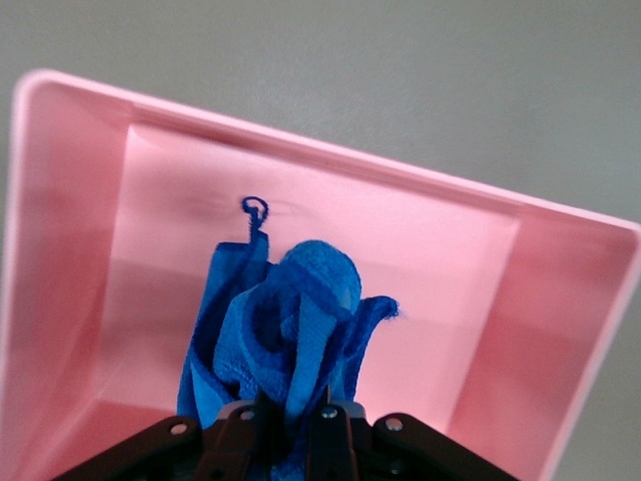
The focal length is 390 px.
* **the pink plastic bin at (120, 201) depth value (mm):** 267
